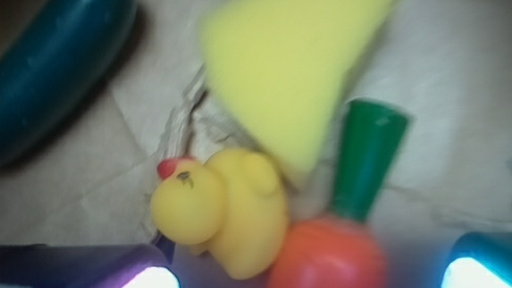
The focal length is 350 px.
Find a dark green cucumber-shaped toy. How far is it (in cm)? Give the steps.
Pixel: (67, 47)
Edge pixels: (15, 42), (81, 98)
Size in the image = sqrt((81 - 15)^2 + (98 - 42)^2) = 87 px
Actual size: about 2.2 cm
Depth = focal length * actual size / size in the image = 350 * 2.2 / 87 = 8.9 cm
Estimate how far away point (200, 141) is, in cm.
10.5
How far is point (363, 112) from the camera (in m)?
0.095
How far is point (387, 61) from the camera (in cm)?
10.4
